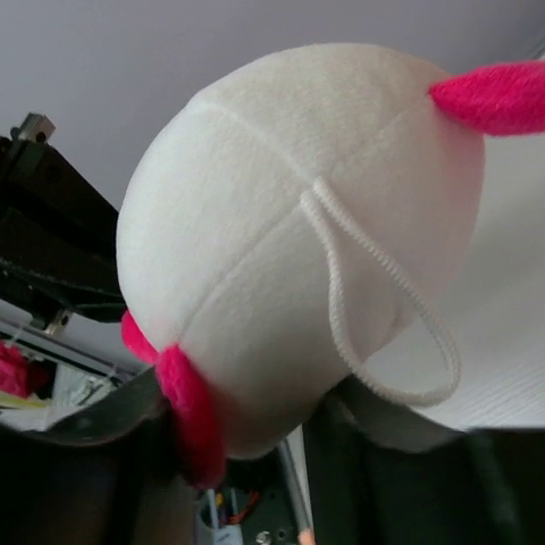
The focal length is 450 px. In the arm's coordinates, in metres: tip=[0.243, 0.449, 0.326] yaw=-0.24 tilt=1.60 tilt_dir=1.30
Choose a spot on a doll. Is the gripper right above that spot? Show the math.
Doll: pixel (299, 216)
Going straight down, the gripper lands at: (534, 516)
Gap right in the picture ≈ 0.054 m, after correcting for the viewing angle (in raw pixels, the point is left of the landing spot)
Gap up in the picture ≈ -0.022 m, after correcting for the viewing angle (in raw pixels, the point is above the landing spot)
Picture right, in the arm's axes = (cos(yaw), sin(yaw)) = (cos(-0.24), sin(-0.24)) = (0.971, -0.238)
Picture up, in the arm's axes = (-sin(yaw), cos(yaw)) = (0.238, 0.971)
Move = gap right × picture right + gap up × picture up = 0.054 × (0.971, -0.238) + (-0.022) × (0.238, 0.971) = (0.047, -0.034) m
New position = tip + move = (0.243, 0.449) + (0.047, -0.034) = (0.290, 0.415) m
Length of the move = √(0.047² + (-0.034)²) = 0.058 m
Lined up (within 0.02 m)? 0.058 ≥ 0.02, so no
